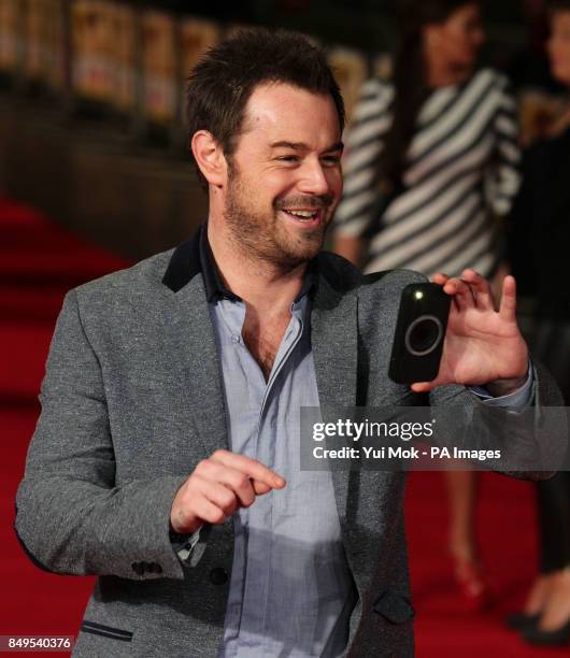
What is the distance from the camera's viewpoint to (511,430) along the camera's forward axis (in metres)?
4.25

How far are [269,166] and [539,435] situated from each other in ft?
1.79

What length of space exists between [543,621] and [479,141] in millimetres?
1487

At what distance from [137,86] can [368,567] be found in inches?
576

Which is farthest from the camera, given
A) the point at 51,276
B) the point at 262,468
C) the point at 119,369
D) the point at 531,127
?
the point at 51,276

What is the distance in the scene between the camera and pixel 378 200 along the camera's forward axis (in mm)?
9203

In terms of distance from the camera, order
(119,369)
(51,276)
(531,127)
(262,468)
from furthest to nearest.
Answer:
(51,276) > (531,127) > (119,369) > (262,468)

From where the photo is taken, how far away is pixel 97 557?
3842 millimetres

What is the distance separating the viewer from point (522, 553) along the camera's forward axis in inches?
390

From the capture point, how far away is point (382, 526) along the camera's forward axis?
414cm

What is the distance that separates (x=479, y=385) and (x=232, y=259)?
42cm

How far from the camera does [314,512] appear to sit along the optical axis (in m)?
4.11

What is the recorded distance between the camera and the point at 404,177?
356 inches

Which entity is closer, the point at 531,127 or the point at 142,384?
the point at 142,384

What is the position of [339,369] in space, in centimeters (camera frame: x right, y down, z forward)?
(8, 6, 420)

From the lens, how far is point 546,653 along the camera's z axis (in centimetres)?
837

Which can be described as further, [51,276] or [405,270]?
[51,276]

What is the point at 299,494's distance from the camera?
4.12 metres

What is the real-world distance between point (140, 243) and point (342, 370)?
12.9 m

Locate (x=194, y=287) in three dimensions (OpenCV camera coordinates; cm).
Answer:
(-13, -6, 429)

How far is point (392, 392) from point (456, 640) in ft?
14.2

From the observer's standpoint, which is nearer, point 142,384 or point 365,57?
point 142,384

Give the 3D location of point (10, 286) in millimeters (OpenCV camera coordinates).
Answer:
(-1456, -225, 15727)
